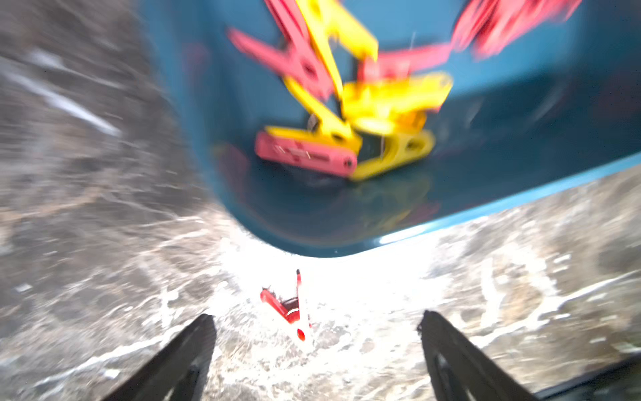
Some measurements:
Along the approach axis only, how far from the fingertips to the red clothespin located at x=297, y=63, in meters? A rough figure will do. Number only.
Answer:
0.07
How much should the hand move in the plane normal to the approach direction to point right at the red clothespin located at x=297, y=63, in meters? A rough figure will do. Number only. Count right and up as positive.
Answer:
-0.01, 0.09
